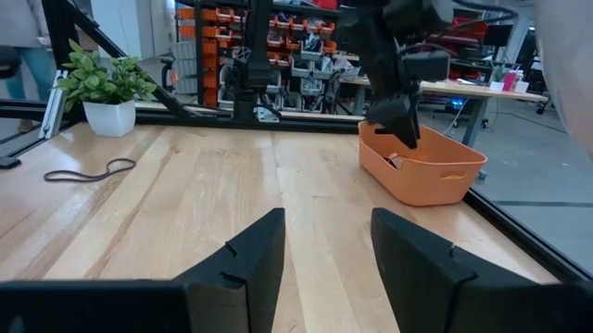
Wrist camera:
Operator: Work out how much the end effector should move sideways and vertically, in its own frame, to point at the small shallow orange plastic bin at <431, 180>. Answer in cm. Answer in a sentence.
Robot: To line the gripper up with the small shallow orange plastic bin at <431, 180> in its own frame, it should move 17.8 cm right and 11.1 cm down.
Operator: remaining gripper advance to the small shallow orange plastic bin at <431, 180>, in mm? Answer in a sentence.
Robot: The approach-axis offset between the TCP and the small shallow orange plastic bin at <431, 180> is 298 mm.
